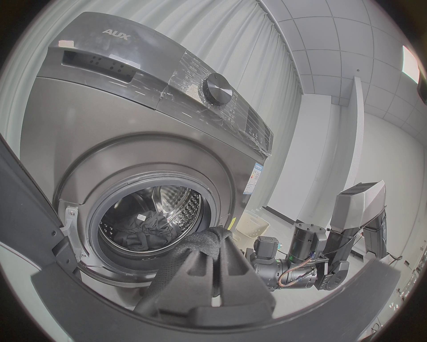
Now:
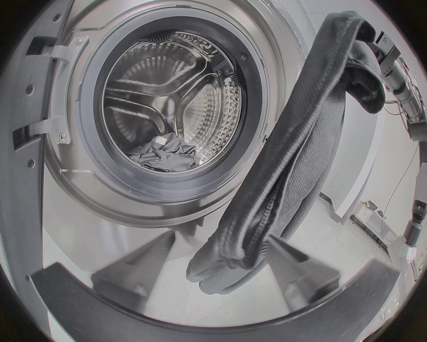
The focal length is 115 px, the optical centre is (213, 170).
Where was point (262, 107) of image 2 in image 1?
[211, 215]
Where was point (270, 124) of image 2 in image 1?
[222, 218]
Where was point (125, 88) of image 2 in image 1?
hidden
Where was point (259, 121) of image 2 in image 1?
[210, 223]
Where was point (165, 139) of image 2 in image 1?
[144, 216]
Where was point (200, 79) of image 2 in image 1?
hidden
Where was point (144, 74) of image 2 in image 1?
hidden
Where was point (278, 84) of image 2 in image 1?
[228, 192]
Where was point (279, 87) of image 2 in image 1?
[229, 193]
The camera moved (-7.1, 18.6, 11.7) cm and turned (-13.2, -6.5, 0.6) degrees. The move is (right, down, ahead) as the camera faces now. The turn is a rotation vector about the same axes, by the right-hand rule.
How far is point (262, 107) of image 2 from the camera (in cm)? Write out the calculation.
In image 1: (211, 215)
Lens distortion: too large to triangulate
Estimated depth ≈ 21.5 cm
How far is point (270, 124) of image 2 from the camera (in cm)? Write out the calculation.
In image 1: (222, 218)
Lens distortion: too large to triangulate
Estimated depth ≈ 26.2 cm
